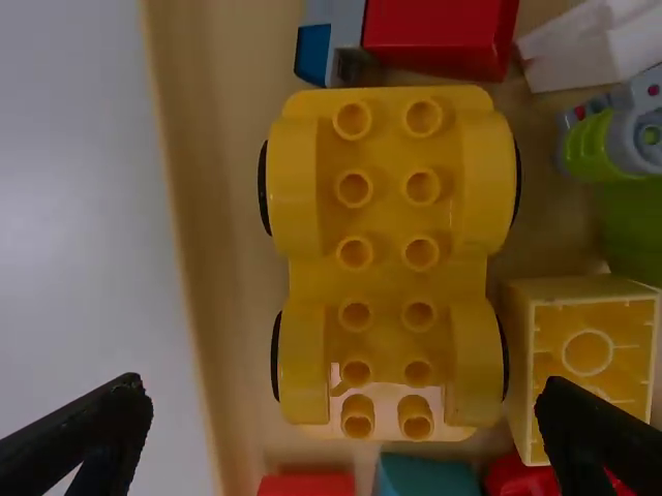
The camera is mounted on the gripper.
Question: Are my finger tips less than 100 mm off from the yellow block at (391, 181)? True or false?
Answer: True

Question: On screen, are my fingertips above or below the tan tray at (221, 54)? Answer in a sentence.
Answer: In the photo, the fingertips are below the tan tray at (221, 54).

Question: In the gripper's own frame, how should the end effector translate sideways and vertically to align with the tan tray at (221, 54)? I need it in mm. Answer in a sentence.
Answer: To line the gripper up with the tan tray at (221, 54) in its own frame, it should move 35 mm left and 73 mm up.

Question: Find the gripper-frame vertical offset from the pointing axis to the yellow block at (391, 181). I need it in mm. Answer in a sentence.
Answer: In gripper coordinates, the vertical correction needed to align with the yellow block at (391, 181) is 48 mm up.

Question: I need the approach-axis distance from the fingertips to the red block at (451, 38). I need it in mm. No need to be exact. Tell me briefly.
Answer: About 28 mm, forward only.

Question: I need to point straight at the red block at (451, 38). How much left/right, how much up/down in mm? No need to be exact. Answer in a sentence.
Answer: The offset is 24 mm right and 76 mm up.

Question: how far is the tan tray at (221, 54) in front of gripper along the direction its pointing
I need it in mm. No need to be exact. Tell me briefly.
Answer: About 61 mm.

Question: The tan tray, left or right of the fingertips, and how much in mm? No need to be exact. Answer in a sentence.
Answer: It comes to 35 mm left.

